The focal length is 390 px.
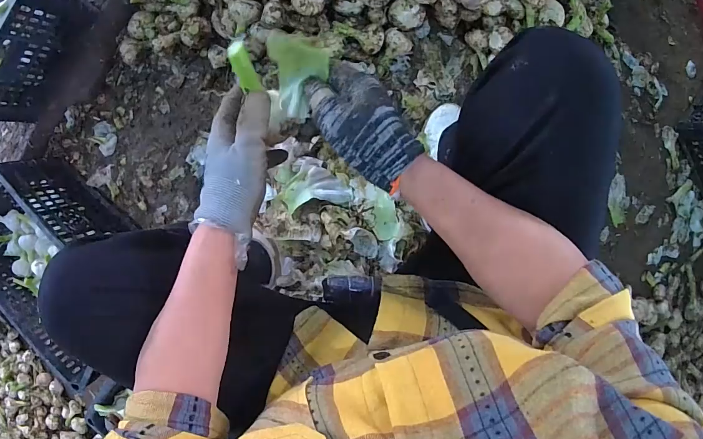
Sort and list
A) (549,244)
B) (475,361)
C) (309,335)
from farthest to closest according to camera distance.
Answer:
(309,335)
(549,244)
(475,361)

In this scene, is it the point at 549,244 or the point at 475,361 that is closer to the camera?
the point at 475,361

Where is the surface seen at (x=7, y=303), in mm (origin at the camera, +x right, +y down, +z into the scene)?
(-770, 191, 597)

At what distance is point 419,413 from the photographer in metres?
0.217

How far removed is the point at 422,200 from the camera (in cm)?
29.8

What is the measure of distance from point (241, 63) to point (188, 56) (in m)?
0.486

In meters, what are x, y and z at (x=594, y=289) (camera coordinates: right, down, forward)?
(0.194, 0.053, 0.255)

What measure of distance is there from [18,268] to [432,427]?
921 mm

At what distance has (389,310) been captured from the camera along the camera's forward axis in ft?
1.163

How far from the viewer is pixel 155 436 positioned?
229mm

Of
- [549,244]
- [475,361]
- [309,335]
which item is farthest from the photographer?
[309,335]

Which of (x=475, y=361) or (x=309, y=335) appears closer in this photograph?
(x=475, y=361)

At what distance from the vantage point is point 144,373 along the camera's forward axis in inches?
10.56

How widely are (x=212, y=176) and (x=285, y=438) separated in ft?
0.699

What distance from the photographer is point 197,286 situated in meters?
0.286

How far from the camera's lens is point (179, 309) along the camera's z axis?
28.0 centimetres

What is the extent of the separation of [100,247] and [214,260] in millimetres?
111

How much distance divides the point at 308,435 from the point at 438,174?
0.687ft

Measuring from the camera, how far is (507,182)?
31.2 centimetres

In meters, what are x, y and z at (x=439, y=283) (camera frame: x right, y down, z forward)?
(0.091, 0.064, 0.383)

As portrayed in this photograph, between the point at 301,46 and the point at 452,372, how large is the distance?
0.889ft

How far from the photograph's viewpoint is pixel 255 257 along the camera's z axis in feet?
1.865
